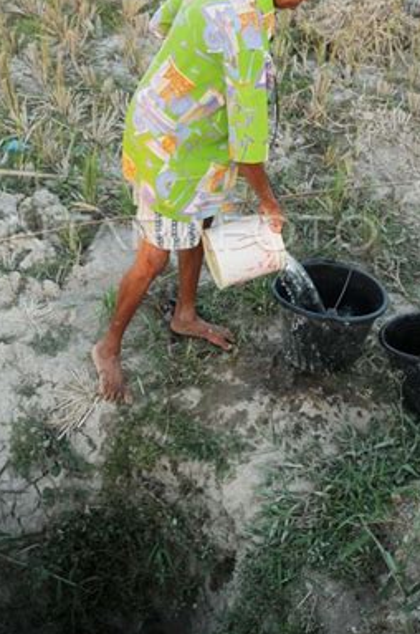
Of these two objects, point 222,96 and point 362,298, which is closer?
point 222,96

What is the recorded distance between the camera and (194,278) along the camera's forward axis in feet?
10.7

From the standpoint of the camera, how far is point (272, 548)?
9.35 ft

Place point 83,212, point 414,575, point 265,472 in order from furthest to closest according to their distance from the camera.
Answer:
point 83,212, point 265,472, point 414,575

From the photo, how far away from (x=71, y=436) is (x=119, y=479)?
0.72ft

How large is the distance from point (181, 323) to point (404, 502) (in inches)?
40.8

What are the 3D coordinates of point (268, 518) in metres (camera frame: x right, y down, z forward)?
(0.18, 0.61, 2.91)

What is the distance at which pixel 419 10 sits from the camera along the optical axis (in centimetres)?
567

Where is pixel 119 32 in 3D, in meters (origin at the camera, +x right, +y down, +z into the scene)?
(-0.53, -1.67, 5.29)

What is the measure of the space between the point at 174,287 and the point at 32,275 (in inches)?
22.4

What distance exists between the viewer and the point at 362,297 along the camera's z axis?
3.23 meters

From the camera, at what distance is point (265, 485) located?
2986mm

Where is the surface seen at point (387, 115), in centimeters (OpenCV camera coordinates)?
(89, -101, 459)

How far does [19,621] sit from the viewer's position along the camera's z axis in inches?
129

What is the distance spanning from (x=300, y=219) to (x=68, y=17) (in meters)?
2.23

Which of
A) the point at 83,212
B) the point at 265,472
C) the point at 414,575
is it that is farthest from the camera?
the point at 83,212

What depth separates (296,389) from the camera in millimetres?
3233

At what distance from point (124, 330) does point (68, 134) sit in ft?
4.80

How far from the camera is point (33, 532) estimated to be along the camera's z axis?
125 inches

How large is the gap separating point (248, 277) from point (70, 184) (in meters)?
1.55

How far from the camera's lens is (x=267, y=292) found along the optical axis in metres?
3.53

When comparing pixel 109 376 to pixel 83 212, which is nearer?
pixel 109 376

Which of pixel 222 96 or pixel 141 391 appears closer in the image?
pixel 222 96
